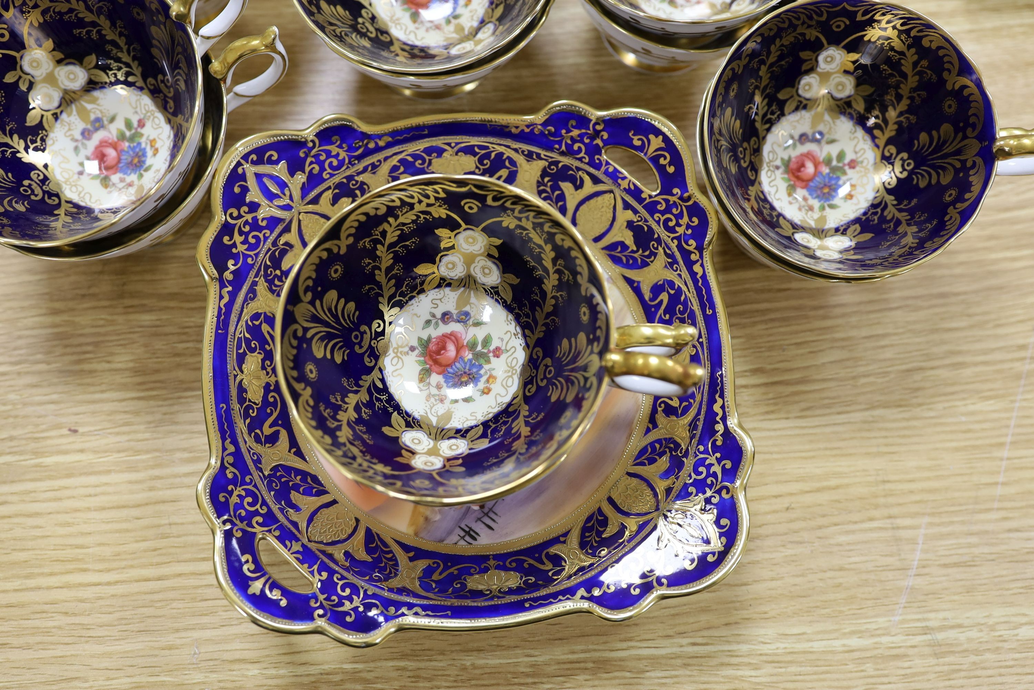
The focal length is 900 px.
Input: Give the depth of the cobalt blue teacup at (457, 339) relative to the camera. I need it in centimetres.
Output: 29.9 centimetres
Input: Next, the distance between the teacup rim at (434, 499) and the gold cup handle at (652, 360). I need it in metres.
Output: 0.073 metres
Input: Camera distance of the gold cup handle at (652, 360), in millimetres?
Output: 245 millimetres
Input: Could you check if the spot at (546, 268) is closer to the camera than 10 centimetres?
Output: no
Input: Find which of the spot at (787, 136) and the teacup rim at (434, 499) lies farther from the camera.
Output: the spot at (787, 136)
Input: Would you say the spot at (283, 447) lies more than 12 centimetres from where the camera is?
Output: yes
